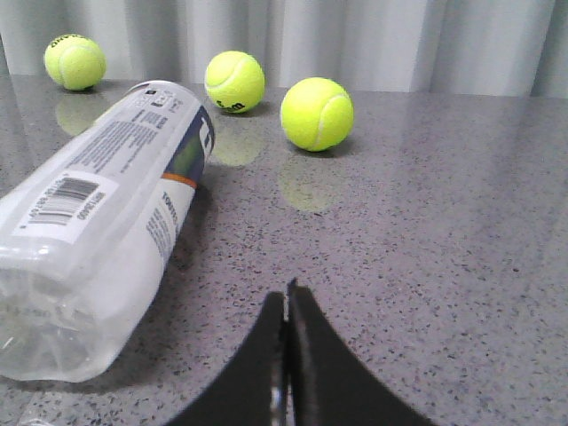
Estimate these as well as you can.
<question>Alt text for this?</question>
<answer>Three yellow-green tennis balls and a silvery-white cylinder lie on a speckled countertop.</answer>
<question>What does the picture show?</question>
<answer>A glossy speckled surface holds three tennis balls toward the back and a pale cylindrical object lying on its side at the left, with a dark pointed shape at the bottom edge.</answer>
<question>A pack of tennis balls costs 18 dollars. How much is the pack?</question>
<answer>18 dollars</answer>
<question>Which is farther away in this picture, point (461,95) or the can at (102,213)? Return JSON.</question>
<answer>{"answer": "point (461,95)"}</answer>
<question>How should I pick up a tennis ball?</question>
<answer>Grip it gently around its sides.</answer>
